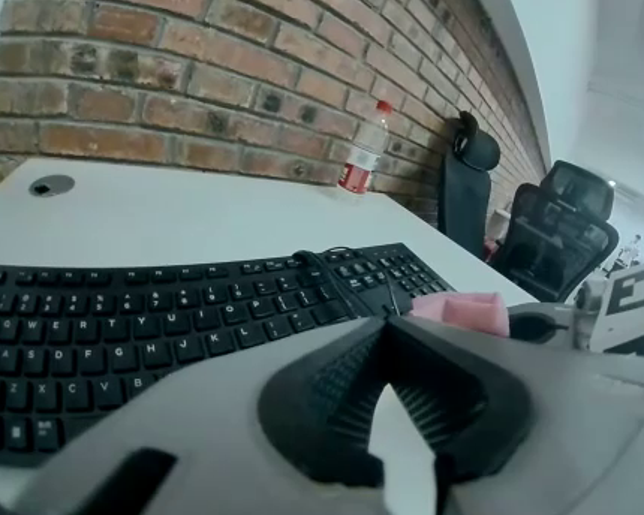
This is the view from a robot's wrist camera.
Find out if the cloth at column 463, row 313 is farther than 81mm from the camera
yes
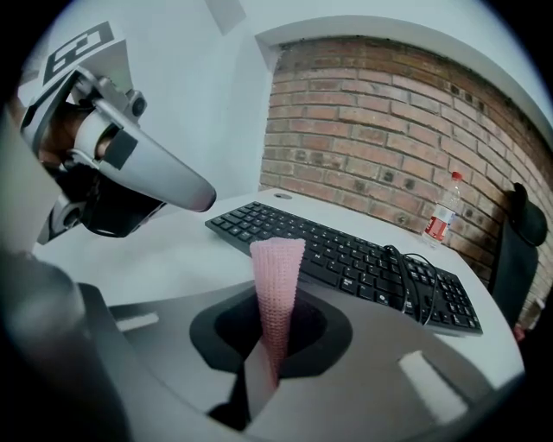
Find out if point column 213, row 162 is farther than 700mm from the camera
no
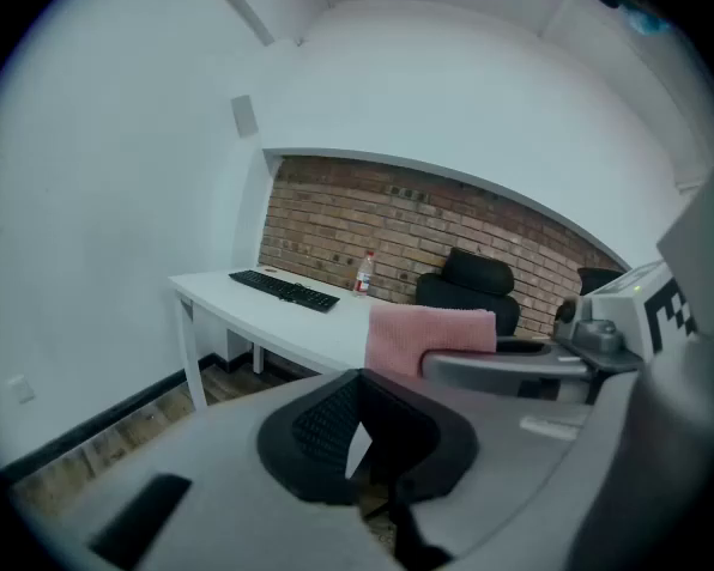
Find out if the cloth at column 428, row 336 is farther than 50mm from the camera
yes
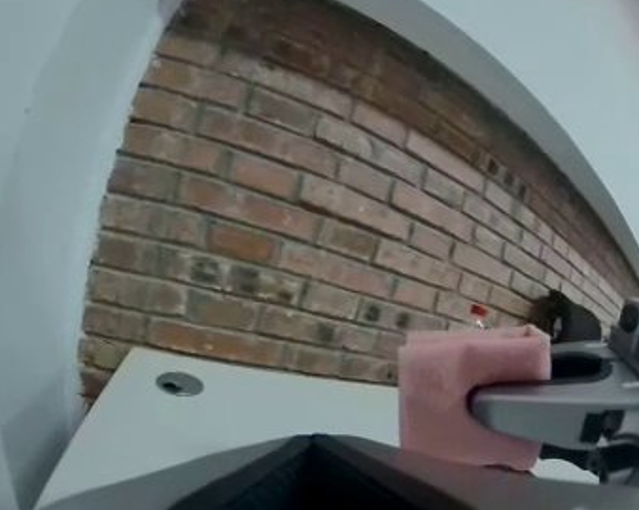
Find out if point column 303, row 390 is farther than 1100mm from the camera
no
